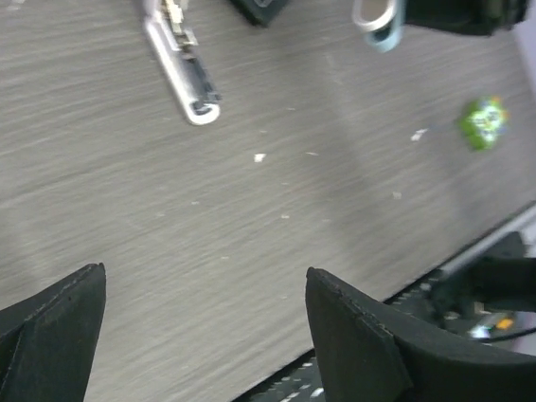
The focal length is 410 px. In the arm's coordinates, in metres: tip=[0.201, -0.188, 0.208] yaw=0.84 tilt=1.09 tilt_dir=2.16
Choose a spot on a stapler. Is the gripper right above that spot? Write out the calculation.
Stapler: pixel (170, 37)
Going straight down, the gripper lands at: (102, 283)
Error right in the picture ≈ 0.041 m
Error up in the picture ≈ 0.205 m
Picture right, in the arm's axes = (cos(yaw), sin(yaw)) = (cos(0.84), sin(0.84)) = (0.667, 0.745)
Picture up, in the arm's axes = (-sin(yaw), cos(yaw)) = (-0.745, 0.667)
Move = error right × picture right + error up × picture up = 0.041 × (0.667, 0.745) + 0.205 × (-0.745, 0.667) = (-0.125, 0.167) m
Target = tip + move = (0.201, -0.188) + (-0.125, 0.167) = (0.076, -0.021) m
Length of the move = √((-0.125)² + 0.167²) = 0.209 m
Lined up (within 0.02 m)? 0.209 ≥ 0.02, so no
